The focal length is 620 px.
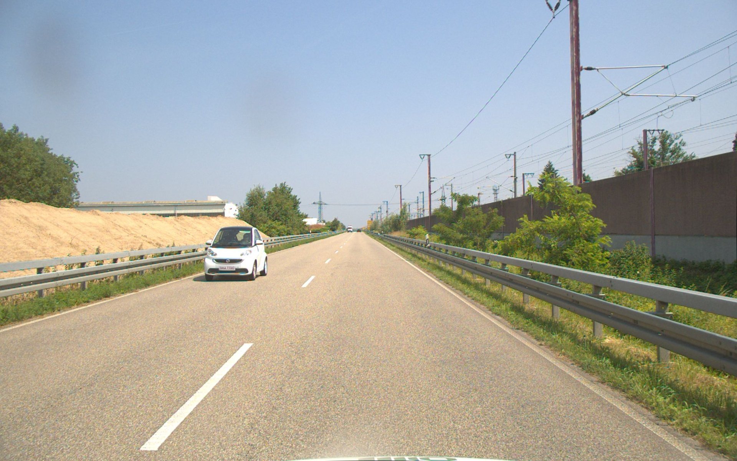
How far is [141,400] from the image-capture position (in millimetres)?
5486

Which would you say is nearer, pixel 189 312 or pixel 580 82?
pixel 189 312

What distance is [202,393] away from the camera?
5728 mm

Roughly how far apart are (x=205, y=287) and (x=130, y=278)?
1860mm

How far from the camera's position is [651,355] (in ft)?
25.6

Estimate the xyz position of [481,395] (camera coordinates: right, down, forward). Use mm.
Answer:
(995, 1496, 5757)

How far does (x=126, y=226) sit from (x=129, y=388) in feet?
84.5

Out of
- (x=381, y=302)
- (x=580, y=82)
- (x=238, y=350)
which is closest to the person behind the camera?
(x=238, y=350)

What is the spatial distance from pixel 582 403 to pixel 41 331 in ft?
25.5

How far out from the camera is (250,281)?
18363 millimetres

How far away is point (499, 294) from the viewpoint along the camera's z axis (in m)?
14.0

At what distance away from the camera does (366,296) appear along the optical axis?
14.2m

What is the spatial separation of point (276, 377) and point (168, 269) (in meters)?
13.5

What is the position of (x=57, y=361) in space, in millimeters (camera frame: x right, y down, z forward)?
(-3664, 1480, 7168)

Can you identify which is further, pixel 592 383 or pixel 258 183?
pixel 258 183

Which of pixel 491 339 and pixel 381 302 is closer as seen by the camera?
pixel 491 339

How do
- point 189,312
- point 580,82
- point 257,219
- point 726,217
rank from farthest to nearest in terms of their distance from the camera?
point 257,219 → point 580,82 → point 726,217 → point 189,312

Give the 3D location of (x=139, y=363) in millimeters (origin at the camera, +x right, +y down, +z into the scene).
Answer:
(-2678, 1481, 7074)

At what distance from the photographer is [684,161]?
19482 millimetres

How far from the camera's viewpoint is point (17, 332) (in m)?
9.39

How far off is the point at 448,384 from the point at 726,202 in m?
14.5

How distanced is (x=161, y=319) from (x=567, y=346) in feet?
21.6

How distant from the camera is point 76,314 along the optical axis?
11.1 meters
